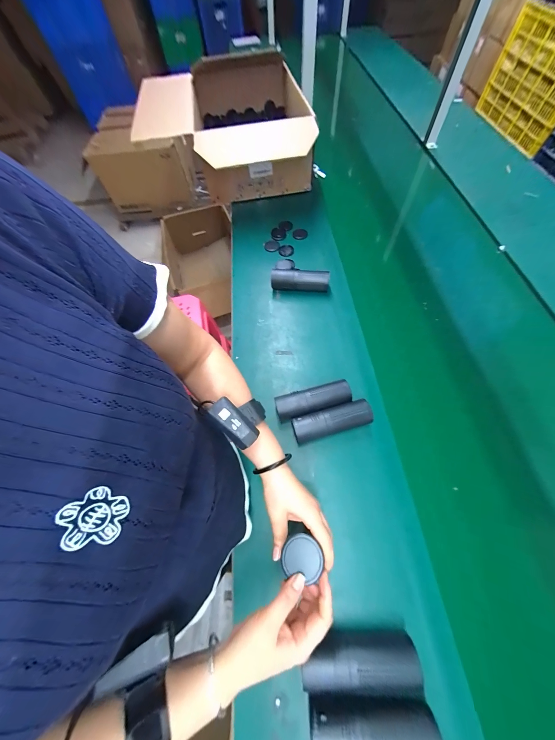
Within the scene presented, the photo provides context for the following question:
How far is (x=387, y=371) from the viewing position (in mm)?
779

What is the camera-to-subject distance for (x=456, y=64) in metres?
1.071

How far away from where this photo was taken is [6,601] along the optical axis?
0.125m

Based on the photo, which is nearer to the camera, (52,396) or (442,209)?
(52,396)

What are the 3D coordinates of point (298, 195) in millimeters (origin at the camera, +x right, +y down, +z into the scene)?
(81, -671, 952)

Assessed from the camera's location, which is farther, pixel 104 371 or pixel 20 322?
pixel 104 371

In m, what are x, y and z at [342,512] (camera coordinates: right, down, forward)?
(0.123, 0.269, 0.467)

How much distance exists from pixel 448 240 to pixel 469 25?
80.8cm

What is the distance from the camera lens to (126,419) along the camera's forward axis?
0.170m

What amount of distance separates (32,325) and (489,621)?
792 millimetres

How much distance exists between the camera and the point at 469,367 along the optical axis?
652mm

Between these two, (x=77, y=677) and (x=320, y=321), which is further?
(x=320, y=321)

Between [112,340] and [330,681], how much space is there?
51.1cm

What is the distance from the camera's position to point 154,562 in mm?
182

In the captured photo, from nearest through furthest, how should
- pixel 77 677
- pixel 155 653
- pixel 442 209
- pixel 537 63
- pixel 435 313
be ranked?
pixel 77 677, pixel 155 653, pixel 435 313, pixel 442 209, pixel 537 63

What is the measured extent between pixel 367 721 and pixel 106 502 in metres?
0.472

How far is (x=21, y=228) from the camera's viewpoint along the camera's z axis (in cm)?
14.9

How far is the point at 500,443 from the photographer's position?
0.591 m

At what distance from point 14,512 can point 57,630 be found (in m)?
0.069

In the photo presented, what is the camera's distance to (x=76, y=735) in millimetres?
219

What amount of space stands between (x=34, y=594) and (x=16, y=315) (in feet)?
0.500

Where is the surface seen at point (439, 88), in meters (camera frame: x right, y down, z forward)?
(0.872, -1.521, 1.335)

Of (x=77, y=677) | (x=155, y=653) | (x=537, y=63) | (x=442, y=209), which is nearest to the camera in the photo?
(x=77, y=677)
